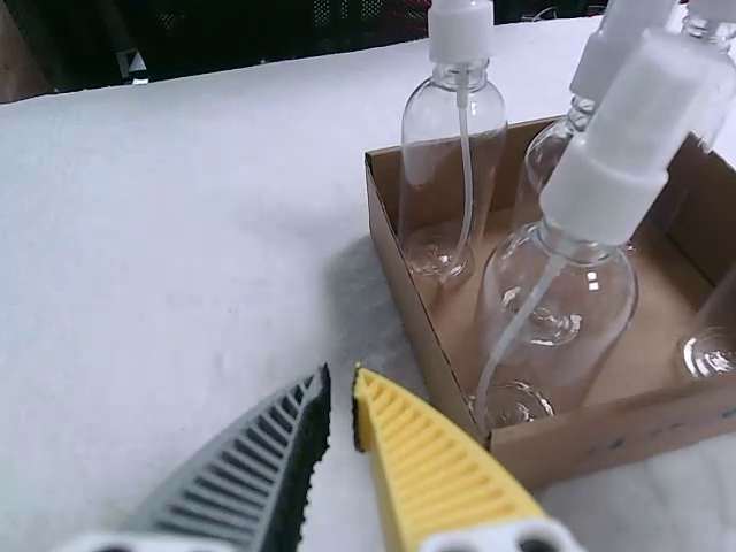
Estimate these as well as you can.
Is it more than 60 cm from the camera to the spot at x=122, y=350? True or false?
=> false
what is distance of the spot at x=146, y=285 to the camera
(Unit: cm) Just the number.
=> 28.6
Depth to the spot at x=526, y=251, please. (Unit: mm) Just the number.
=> 155
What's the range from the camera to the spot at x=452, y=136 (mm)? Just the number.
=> 212
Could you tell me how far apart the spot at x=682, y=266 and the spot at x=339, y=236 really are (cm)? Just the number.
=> 19.3
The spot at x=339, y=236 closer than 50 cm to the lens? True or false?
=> true
